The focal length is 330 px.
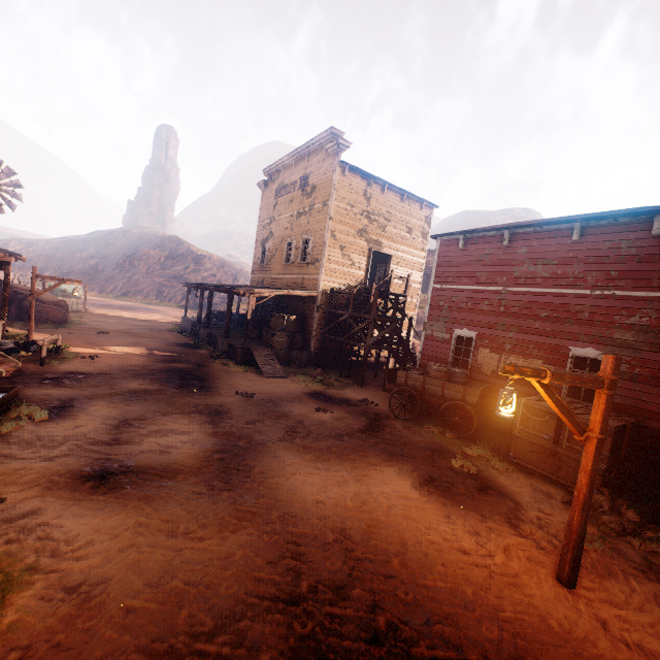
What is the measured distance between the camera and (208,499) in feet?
18.2

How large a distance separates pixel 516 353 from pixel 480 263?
11.9 feet

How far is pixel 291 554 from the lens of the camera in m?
4.62

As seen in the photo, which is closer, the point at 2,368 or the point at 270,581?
the point at 270,581

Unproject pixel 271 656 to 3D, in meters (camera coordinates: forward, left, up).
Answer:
(3.27, 0.58, -3.23)

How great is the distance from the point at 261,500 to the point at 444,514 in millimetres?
3396

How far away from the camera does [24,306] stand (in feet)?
64.0

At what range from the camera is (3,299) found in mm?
13578

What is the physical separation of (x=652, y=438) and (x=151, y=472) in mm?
11677

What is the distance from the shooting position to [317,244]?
18.3 m

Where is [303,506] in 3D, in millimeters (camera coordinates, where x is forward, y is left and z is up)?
(5758, 459, -3086)

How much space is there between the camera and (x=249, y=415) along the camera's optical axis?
975 centimetres

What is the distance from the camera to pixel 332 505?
5.91 m

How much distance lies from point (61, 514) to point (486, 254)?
13467 mm

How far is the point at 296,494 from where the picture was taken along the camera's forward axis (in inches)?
239

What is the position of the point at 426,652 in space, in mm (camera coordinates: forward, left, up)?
(3520, -1028, -3437)

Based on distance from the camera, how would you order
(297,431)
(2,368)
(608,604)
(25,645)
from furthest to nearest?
(2,368) → (297,431) → (608,604) → (25,645)

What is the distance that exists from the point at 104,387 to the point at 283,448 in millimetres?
6491

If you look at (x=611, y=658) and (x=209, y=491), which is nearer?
(x=611, y=658)

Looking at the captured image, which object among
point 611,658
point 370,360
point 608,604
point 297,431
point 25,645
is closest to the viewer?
point 25,645

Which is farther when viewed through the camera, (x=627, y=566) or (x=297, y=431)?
(x=297, y=431)

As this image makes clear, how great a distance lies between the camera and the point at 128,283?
54.2m

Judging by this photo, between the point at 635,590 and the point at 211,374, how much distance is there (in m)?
13.0
